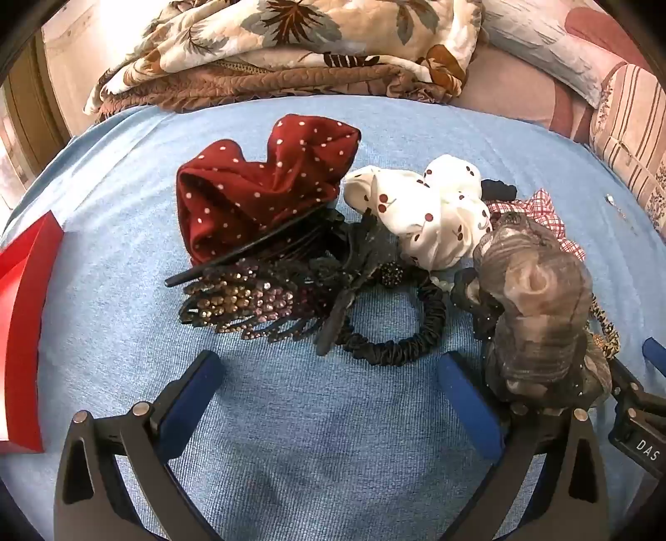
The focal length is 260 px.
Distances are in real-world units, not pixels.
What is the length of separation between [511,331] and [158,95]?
1.956 feet

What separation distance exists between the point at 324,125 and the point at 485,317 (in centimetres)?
9.6

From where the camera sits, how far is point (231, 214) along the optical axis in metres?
0.077

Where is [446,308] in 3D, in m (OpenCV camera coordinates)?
(0.054, 0.014, 0.112)

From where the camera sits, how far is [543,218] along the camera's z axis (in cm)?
12.6

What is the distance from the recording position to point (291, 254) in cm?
9.1

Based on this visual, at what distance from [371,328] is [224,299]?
2.63 inches

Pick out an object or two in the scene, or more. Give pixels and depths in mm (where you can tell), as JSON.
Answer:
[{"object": "folded floral quilt", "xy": [291, 46]}, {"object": "white cherry scrunchie", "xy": [433, 212], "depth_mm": 95}, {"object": "grey organza scrunchie", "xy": [537, 316], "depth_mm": 54}, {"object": "red box", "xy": [21, 325]}, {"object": "red dotted scrunchie", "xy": [258, 196], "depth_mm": 75}, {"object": "thin black scrunchie", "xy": [400, 337], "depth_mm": 114}]

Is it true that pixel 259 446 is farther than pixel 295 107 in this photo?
No

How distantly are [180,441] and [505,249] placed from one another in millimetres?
122

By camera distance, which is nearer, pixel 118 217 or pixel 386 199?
pixel 386 199

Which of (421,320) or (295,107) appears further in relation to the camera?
(295,107)

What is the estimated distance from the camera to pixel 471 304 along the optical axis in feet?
0.318

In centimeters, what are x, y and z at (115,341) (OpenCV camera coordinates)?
(-12.6, 3.6, 10.8)

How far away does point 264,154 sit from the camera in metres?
0.207

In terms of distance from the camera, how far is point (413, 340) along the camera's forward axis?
0.106m

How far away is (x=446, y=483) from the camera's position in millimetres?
73

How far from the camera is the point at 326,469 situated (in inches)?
3.17
